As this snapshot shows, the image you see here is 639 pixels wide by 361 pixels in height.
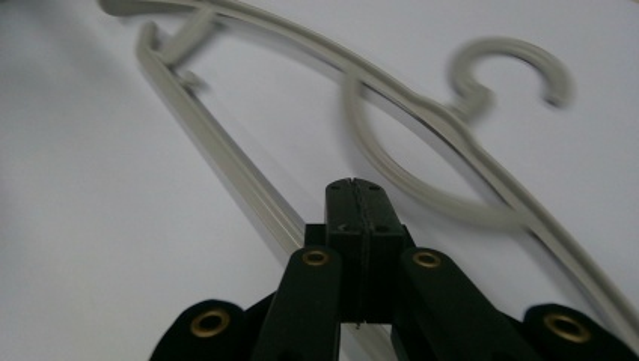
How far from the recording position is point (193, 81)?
7.95 inches

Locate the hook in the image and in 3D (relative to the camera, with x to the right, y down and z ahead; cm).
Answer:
(504, 47), at (11.7, -8.4, 20.5)

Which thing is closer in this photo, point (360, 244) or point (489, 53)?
point (360, 244)

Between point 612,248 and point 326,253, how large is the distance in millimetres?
151

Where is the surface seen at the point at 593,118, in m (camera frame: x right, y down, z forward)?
(0.151, -0.034, 0.179)

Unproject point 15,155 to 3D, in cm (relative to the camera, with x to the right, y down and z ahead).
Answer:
(-16.9, -1.4, 18.1)

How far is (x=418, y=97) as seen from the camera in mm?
187

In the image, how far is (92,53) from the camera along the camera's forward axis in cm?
21.7

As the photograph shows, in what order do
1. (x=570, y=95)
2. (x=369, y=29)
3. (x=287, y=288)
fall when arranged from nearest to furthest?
(x=287, y=288) < (x=570, y=95) < (x=369, y=29)

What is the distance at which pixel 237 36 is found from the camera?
21.9 cm

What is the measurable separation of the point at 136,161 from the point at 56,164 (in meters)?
0.044

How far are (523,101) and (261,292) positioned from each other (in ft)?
0.577

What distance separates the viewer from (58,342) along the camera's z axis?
0.448 ft

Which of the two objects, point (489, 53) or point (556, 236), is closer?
point (556, 236)

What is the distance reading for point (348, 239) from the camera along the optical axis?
0.243 feet

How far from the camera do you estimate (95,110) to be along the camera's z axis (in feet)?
0.637

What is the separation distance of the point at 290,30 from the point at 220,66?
0.171 feet

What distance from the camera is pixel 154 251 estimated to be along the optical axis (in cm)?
15.3
